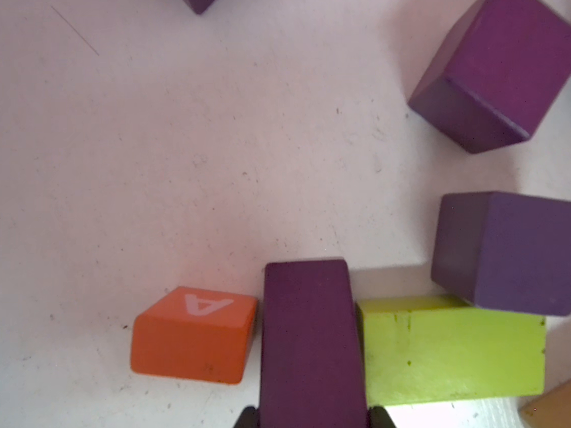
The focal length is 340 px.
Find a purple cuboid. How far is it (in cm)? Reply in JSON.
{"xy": [510, 242], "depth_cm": 9.4}
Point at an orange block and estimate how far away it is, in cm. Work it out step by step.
Location: (190, 337)
Edge pixels: (133, 326), (249, 340)
Apparent size = √((249 − 133)² + (340 − 326)²) = 117 px
Actual size ≈ 3.0 cm
Distance = focal length × actual size / apparent size = 340 × 3.0 / 117 = 8.7 cm
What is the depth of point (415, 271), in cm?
12.3
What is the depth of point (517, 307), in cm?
9.6
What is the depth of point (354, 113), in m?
0.117
